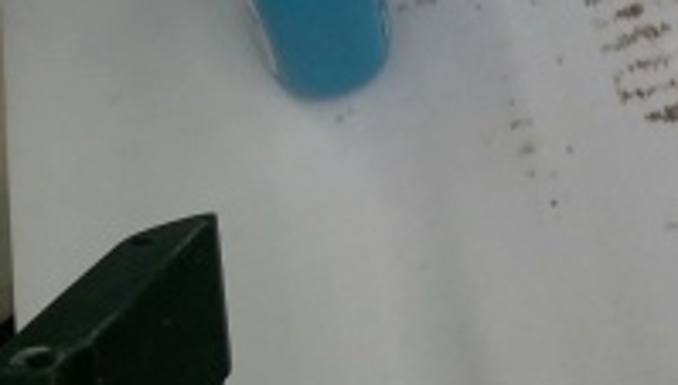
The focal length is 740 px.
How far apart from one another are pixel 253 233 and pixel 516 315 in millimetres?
95

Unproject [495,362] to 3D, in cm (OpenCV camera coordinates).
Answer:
(5.1, 5.6, 23.6)

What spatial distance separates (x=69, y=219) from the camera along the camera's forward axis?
27.5 cm

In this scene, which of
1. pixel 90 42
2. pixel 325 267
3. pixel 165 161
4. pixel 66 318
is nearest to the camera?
pixel 66 318

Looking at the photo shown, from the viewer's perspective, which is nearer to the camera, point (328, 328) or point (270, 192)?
point (328, 328)

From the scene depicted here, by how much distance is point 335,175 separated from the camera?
26.8cm

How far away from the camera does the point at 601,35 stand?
0.275 m

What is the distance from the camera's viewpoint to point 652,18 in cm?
27.5

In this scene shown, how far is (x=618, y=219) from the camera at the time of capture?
247 mm

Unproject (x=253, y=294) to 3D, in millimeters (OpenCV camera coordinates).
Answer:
(-28, 35, 255)

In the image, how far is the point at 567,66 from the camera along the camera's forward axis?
0.272 m

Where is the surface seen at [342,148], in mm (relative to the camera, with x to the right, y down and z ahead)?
(2, -16, 271)

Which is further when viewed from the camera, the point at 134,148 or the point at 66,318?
the point at 134,148

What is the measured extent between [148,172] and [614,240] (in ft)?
0.549

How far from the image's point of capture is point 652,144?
0.840 feet

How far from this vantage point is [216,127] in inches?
11.06

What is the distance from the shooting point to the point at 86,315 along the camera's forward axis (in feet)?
0.249

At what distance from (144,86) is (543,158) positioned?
15.1 centimetres

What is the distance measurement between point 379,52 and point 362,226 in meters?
0.062

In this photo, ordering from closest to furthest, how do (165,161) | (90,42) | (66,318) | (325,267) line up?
(66,318) < (325,267) < (165,161) < (90,42)

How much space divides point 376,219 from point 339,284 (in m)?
0.026

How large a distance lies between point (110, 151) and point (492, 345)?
0.505 feet

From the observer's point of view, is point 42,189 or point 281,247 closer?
point 281,247
